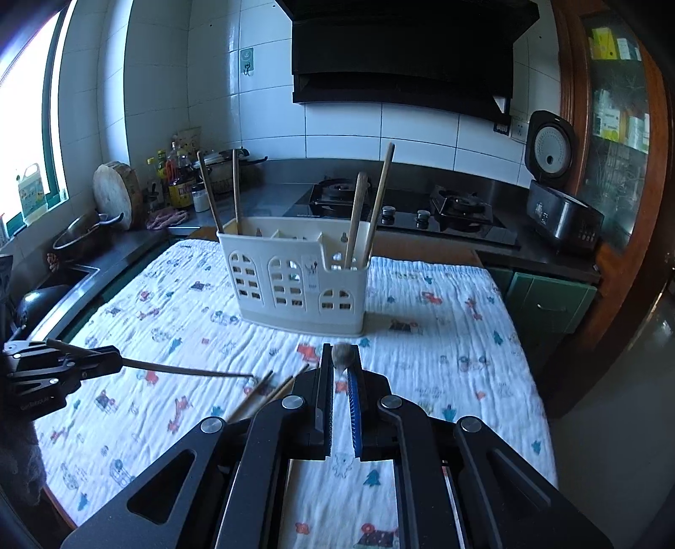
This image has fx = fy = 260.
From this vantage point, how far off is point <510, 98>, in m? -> 0.655 meters.
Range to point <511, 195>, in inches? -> 37.1 inches.
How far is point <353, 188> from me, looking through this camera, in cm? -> 87.2 centimeters.
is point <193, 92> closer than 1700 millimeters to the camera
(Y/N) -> Y.
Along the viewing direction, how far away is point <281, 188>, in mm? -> 1065 millimeters.
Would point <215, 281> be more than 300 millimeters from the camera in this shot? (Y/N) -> Y.
